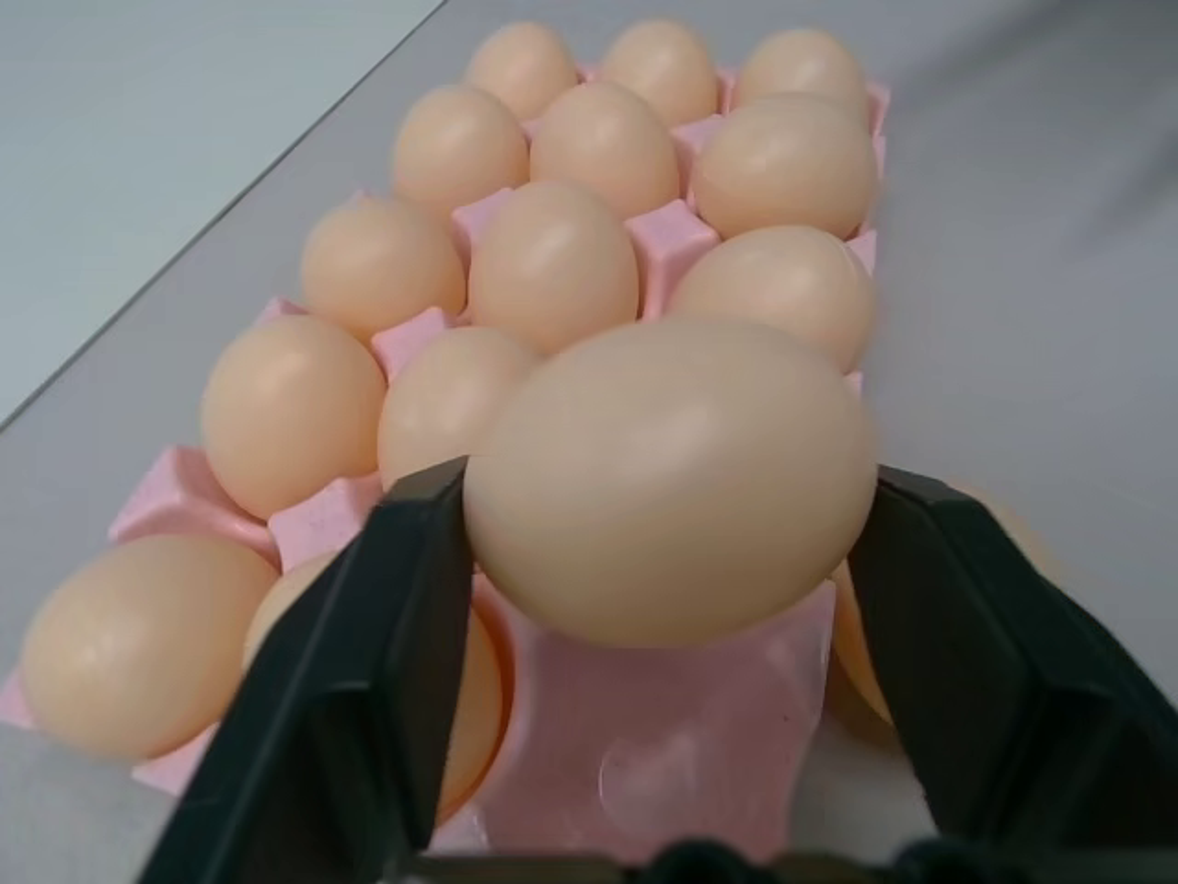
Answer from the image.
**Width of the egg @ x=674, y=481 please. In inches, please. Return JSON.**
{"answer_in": 1.9}

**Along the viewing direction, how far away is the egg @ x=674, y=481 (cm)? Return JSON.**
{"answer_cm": 7.5}

